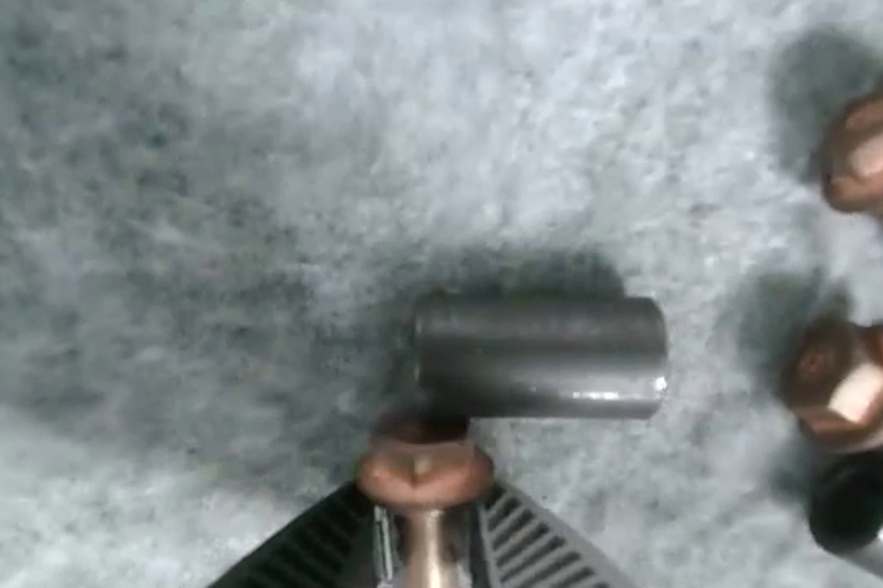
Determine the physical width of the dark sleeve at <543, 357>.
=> About 1.8cm.
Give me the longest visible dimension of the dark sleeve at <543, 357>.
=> About 3.4cm.
